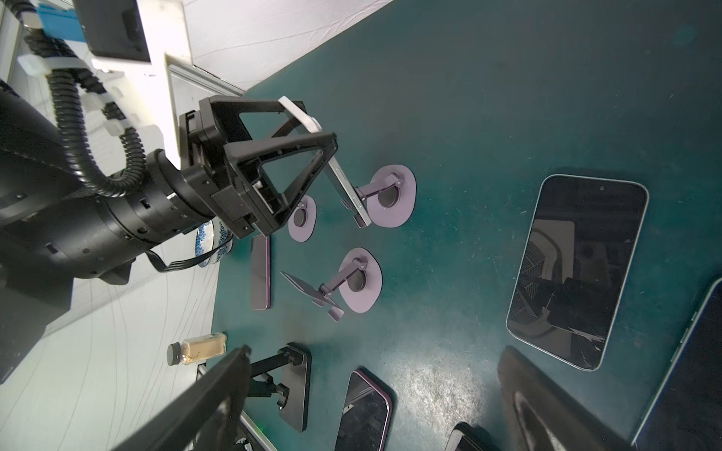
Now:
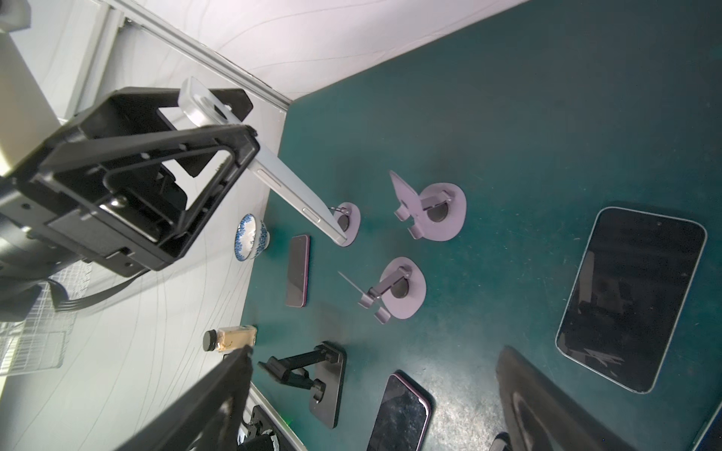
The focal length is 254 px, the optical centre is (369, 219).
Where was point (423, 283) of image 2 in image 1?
[379, 274]
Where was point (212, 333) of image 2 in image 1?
[175, 346]
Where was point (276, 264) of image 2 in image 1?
[240, 267]
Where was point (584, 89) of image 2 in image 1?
[525, 49]
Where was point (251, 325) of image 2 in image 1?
[221, 332]
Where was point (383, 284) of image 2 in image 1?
[336, 279]
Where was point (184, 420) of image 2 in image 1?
on the gripper
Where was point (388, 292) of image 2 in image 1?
[344, 286]
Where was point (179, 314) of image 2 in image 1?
[142, 330]
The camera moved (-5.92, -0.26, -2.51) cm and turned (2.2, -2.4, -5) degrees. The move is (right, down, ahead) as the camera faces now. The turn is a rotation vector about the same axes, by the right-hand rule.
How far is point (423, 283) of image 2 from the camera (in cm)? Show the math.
Match in image 1: (379, 274)
Lens distortion: small
With the camera's turn undone = (379, 274) rotated by (-2.2, 2.4, 5) degrees = (384, 286)
Disparity in x = 384 - 423 = -39 px
Pixels from centre = 384 - 369 = 15 px
Depth = (focal length * move right - pixels from centre * move ahead) / disparity = (254 * (-5.92) - 15 * (-2.51)) / (-39) = (-1503.68 - (-37.65)) / (-39) = -1466.03 / (-39) = 37.6 cm
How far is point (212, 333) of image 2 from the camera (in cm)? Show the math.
Match in image 1: (175, 346)
Lens distortion: small, but non-square pixels can throw off triangulation
Depth: about 58.5 cm
